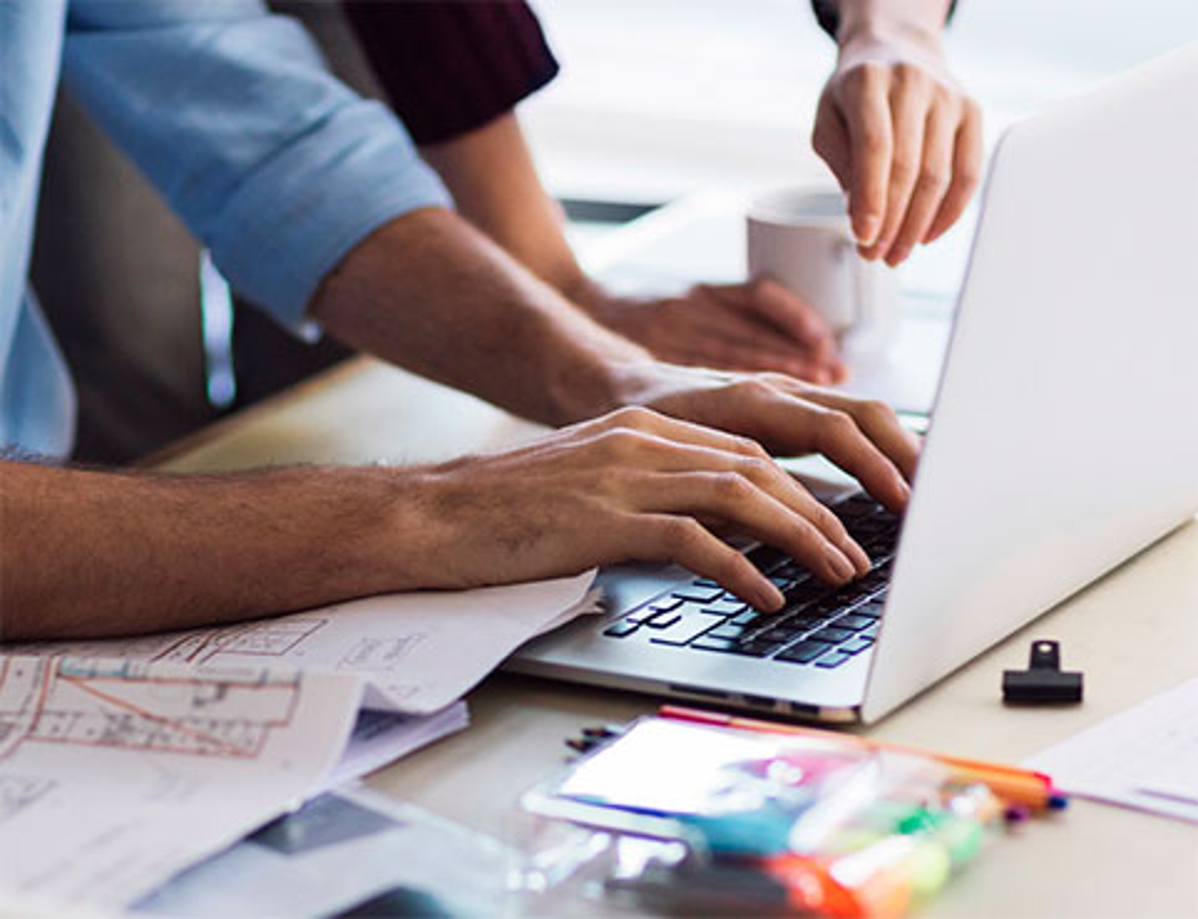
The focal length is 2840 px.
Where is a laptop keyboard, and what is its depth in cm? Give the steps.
Pixel: (801, 614)
Endpoints: (605, 634), (888, 574)
Size in pixels = sqrt((888 - 605)^2 + (634 - 574)^2) = 289 px
Physical size: about 11.7 cm
Distance from the camera = focal length * physical size / size in pixels = 2840 * 11.7 / 289 = 115.0 cm
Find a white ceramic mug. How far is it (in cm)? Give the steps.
Pixel: (823, 267)
Endpoints: (764, 194), (888, 341)
Size in pixels = sqrt((888 - 764)^2 + (341 - 194)^2) = 192 px
Physical size: about 10.6 cm
Distance from the camera = focal length * physical size / size in pixels = 2840 * 10.6 / 192 = 156.8 cm
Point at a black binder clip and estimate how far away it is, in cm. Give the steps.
Pixel: (1042, 679)
Endpoints: (1002, 689), (1079, 674)
Size in pixels = sqrt((1079 - 1002)^2 + (689 - 674)^2) = 78 px
Physical size: about 3.0 cm
Distance from the camera = focal length * physical size / size in pixels = 2840 * 3.0 / 78 = 109.2 cm
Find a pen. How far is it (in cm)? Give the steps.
Pixel: (963, 771)
Endpoints: (664, 706), (1067, 801)
Size in pixels = sqrt((1067 - 664)^2 + (801 - 706)^2) = 414 px
Physical size: about 14.6 cm
Distance from the camera = focal length * physical size / size in pixels = 2840 * 14.6 / 414 = 100.2 cm
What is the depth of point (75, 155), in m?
2.062
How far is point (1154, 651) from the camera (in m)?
1.145
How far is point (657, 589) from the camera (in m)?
1.189
